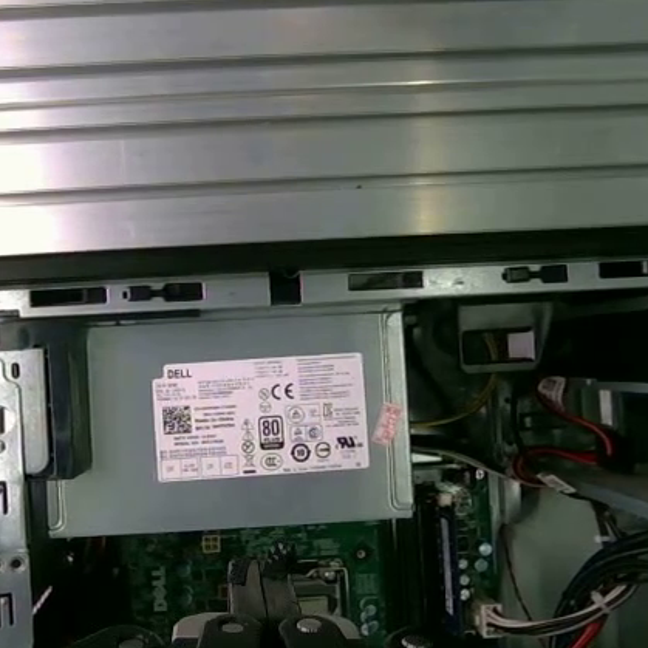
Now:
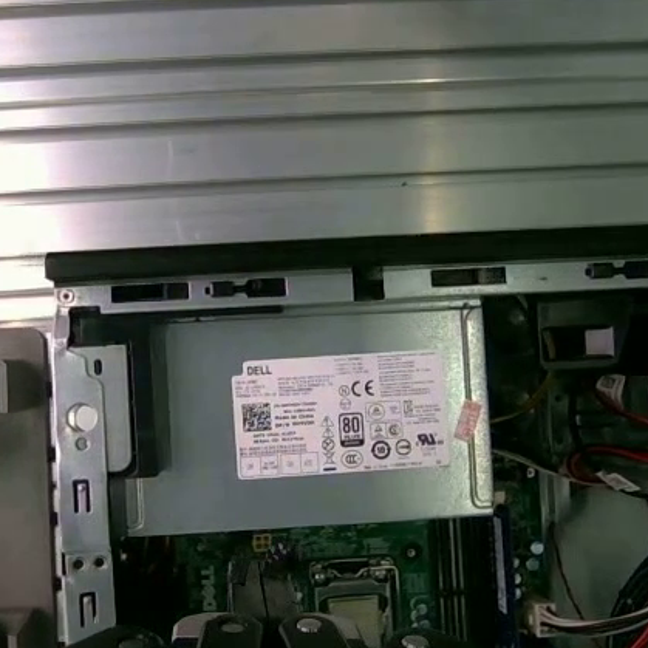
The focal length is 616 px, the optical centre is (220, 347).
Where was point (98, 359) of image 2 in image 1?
[15, 363]
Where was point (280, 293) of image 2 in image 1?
[197, 297]
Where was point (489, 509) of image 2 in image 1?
[412, 511]
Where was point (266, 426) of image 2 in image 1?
[186, 428]
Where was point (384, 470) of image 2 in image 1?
[304, 473]
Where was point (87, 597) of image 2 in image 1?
[4, 598]
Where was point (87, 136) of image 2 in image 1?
[41, 139]
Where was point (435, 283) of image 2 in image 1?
[352, 287]
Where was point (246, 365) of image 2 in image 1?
[167, 369]
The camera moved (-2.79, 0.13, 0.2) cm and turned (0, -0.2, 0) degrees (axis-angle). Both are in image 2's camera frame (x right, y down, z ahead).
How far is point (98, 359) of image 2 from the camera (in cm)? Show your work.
Match in image 1: (15, 363)
Lens distortion: small
Corrected for the turn = (15, 363) rotated by (0, 0.2, 0) degrees = (17, 363)
Parallax in x = 17 - 98 = -81 px
Pixels from centre = 17 - 220 = -203 px
Depth = (focal length * move right - pixels from centre * move ahead) / parallax = (616 * (-2.79) - (-203) * 0.2) / (-81) = (-1718.64 - (-40.6)) / (-81) = -1678.04 / (-81) = 20.7 cm
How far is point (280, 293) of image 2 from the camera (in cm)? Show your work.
Match in image 1: (197, 297)
Lens distortion: small
Corrected for the turn = (197, 297) rotated by (0, 0.2, 0) degrees = (199, 297)
Parallax in x = 199 - 280 = -81 px
Pixels from centre = 199 - 220 = -21 px
Depth = (focal length * move right - pixels from centre * move ahead) / parallax = (616 * (-2.79) - (-21) * 0.2) / (-81) = (-1718.64 - (-4.2)) / (-81) = -1714.44 / (-81) = 21.2 cm
